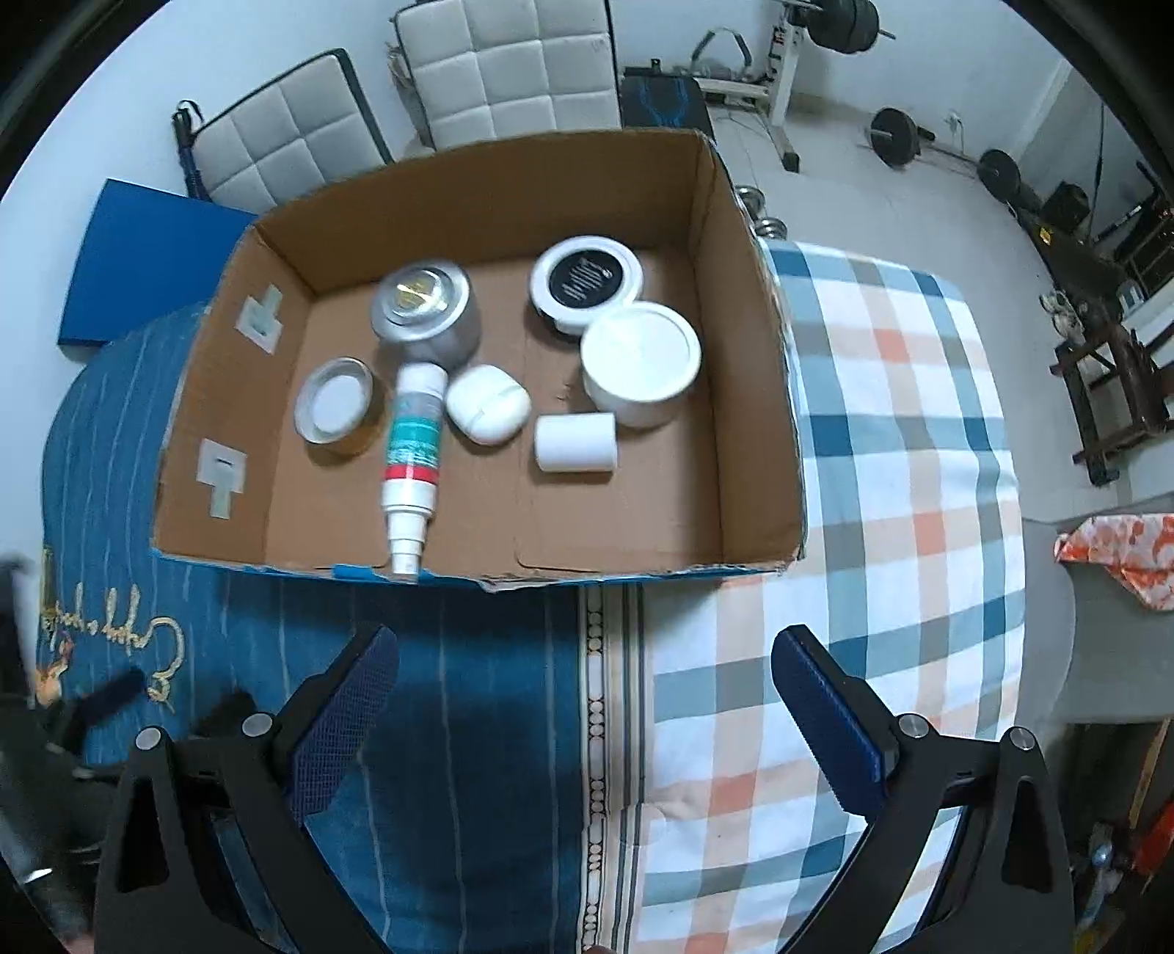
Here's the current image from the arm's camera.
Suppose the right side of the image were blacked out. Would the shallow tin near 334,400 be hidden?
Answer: no
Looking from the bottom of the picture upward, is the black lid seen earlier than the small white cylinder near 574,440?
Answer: no
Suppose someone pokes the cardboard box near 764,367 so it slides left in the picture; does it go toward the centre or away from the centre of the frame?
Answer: toward the centre
